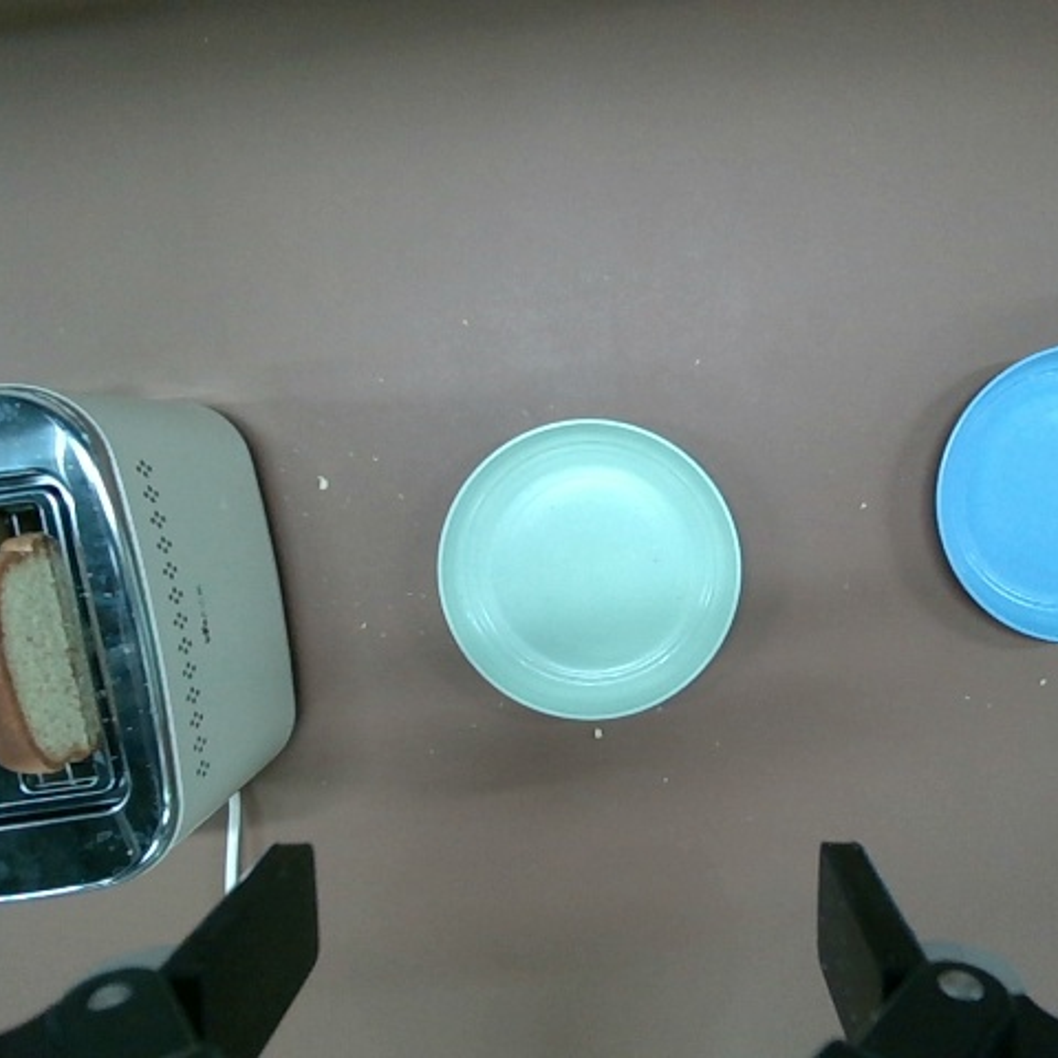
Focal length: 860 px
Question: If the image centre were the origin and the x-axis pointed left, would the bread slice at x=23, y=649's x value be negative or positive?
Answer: positive

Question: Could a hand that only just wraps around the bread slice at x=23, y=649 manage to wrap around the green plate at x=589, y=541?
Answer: no

